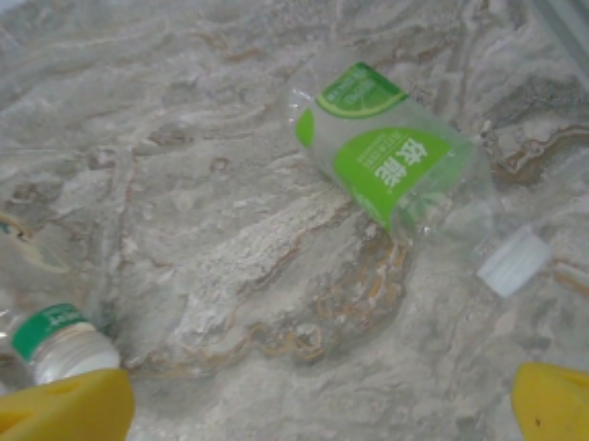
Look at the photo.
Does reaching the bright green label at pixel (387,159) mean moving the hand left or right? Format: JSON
{"value": "right"}
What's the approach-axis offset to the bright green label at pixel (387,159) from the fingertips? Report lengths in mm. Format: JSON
{"value_mm": 116}
